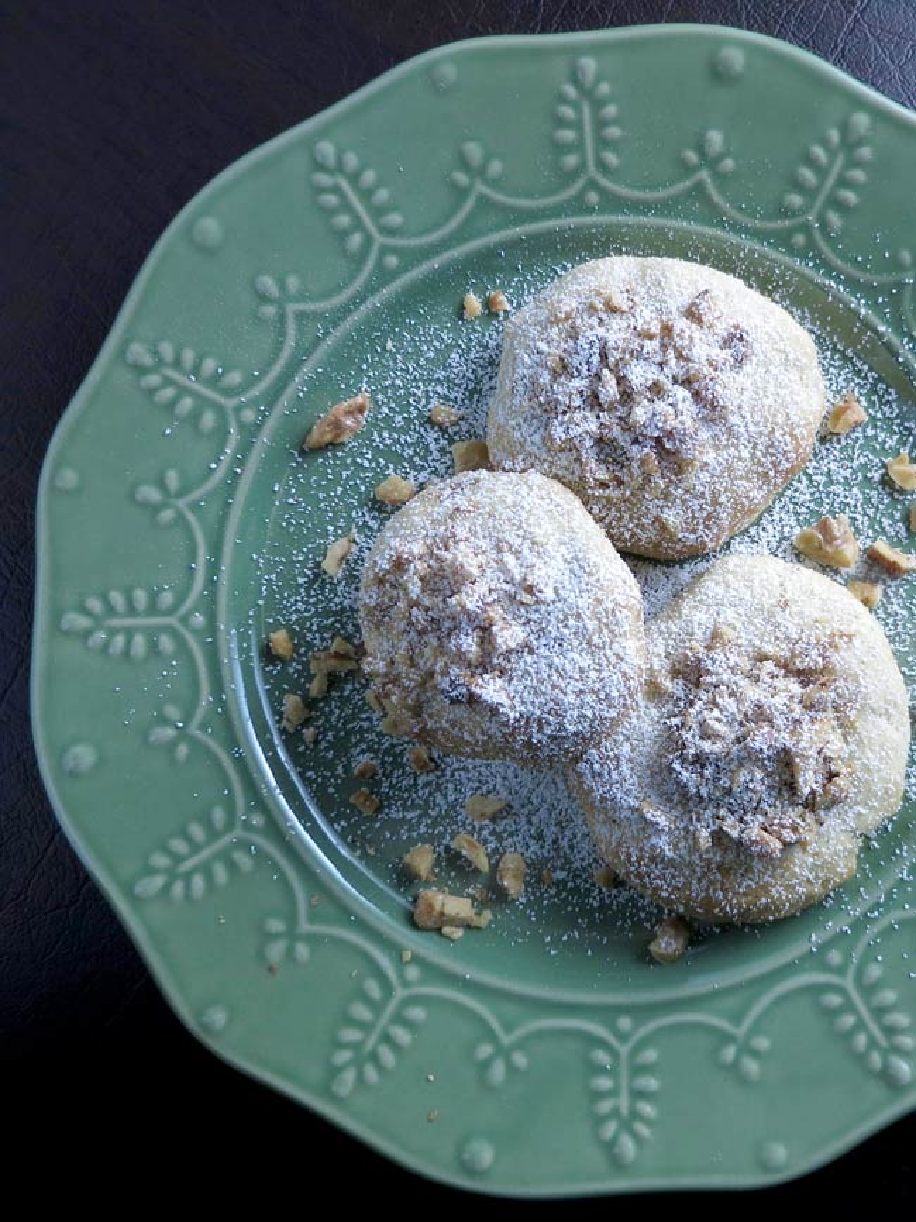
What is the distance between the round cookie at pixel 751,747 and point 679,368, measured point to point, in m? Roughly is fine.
I'd say 0.07 m.
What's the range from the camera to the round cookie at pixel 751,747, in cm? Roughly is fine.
Somewhere near 26 cm.
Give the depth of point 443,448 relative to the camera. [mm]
About 296 mm.
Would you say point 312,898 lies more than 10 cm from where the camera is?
yes
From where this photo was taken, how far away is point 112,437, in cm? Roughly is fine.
Depth: 29 cm.
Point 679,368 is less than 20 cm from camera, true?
no
